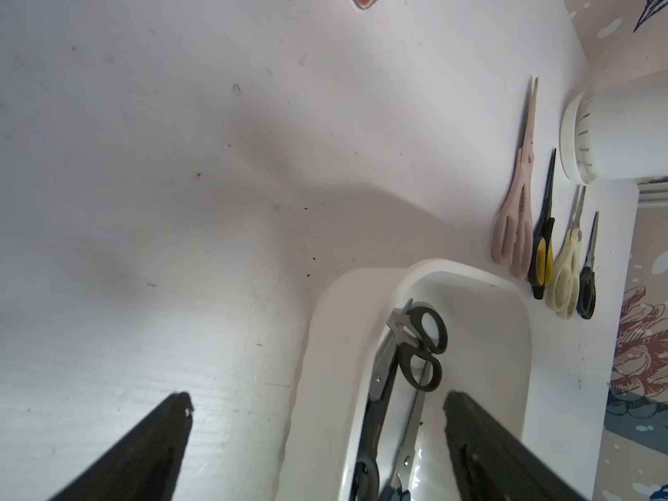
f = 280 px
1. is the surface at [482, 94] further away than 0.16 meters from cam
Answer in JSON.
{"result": true}
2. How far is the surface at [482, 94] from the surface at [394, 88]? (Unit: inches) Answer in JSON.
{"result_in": 4.9}
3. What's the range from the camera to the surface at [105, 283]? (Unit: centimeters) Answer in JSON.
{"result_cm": 11.5}
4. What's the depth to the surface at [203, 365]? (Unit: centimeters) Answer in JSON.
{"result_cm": 14.1}
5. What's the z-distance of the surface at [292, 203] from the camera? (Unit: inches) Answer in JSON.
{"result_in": 6.5}
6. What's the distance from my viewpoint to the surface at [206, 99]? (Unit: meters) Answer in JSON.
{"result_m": 0.134}
